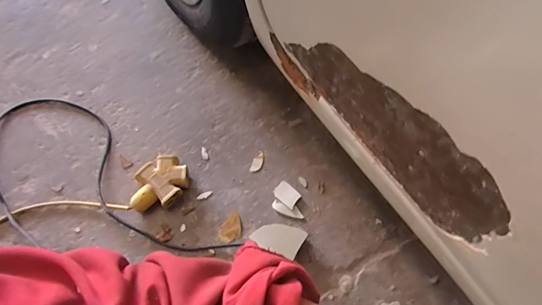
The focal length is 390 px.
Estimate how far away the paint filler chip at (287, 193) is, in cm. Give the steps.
Opposite edges: (277, 186), (296, 202)
Actual size ≈ 4.8 cm
Size in pixels = sqrt((296 - 277)^2 + (202 - 186)^2) = 25 px
Distance = focal length * actual size / size in pixels = 390 * 4.8 / 25 = 74.9 cm
